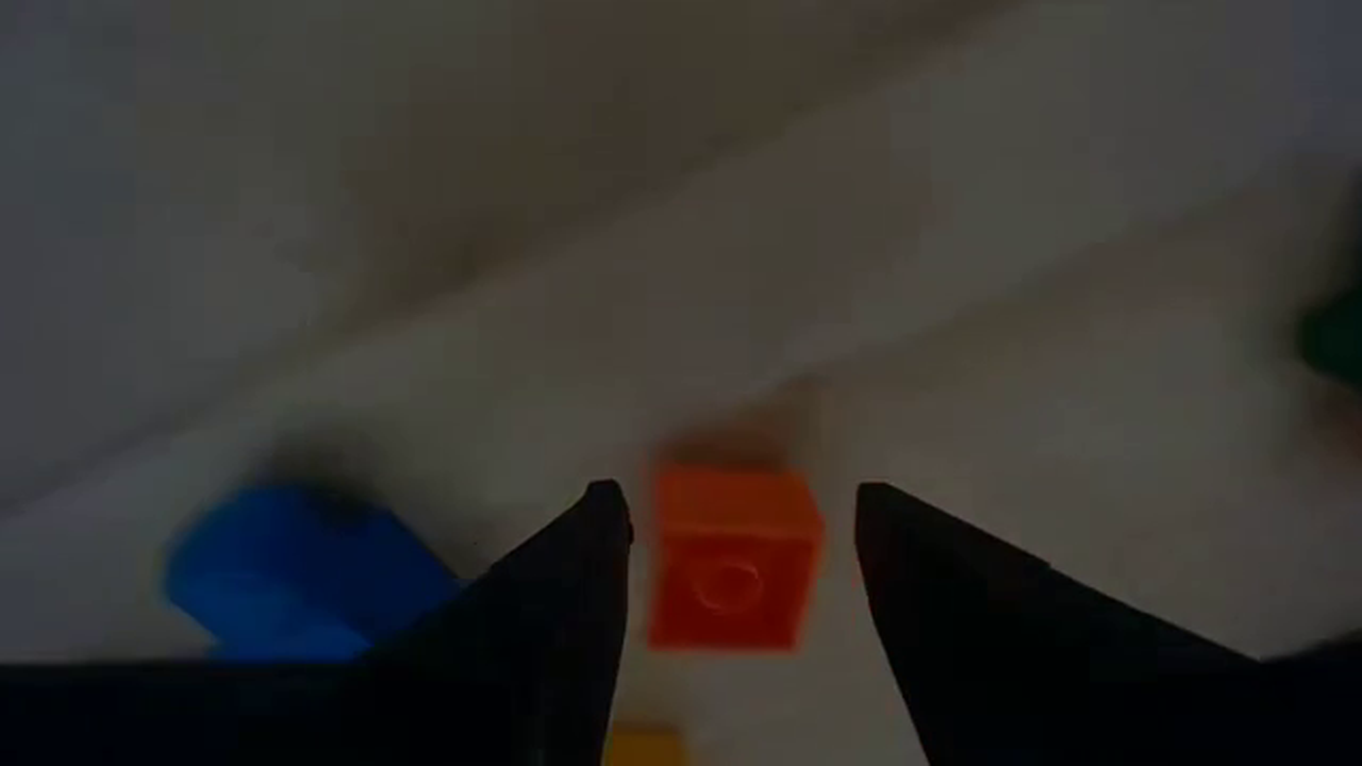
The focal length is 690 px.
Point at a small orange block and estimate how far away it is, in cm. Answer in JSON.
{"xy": [731, 558], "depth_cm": 12.6}
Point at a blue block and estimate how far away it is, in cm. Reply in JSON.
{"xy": [299, 571], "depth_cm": 12.1}
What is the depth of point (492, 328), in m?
0.129
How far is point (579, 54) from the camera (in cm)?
10.8
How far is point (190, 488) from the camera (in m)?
0.140
